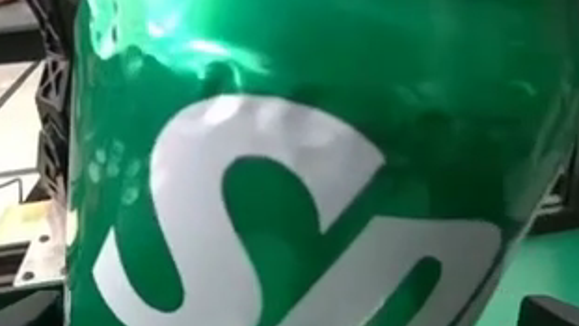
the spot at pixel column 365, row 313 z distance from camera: 0.069 m
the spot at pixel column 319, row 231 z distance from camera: 0.064 m
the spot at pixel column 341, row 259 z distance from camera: 0.066 m
